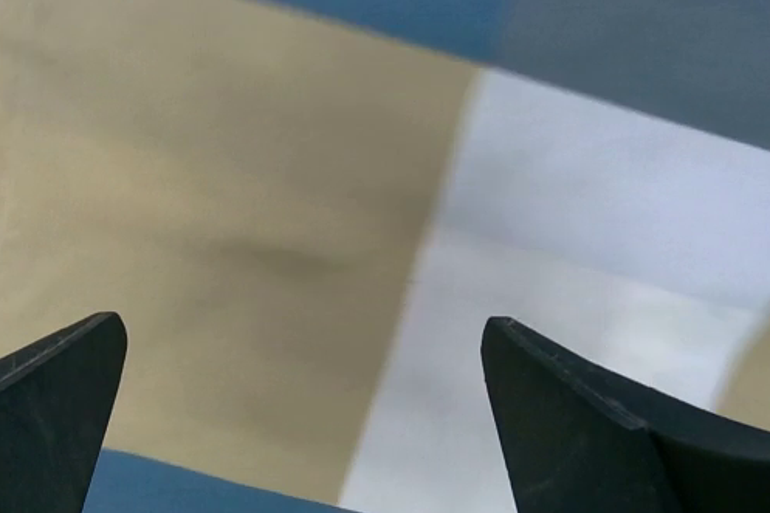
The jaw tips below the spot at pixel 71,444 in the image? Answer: No.
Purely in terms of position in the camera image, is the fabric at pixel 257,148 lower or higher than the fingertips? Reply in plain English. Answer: The fabric at pixel 257,148 is higher in the camera image.
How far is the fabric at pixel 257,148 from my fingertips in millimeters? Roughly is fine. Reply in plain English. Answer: Measured from the fingertips, the fabric at pixel 257,148 is 105 millimeters away.
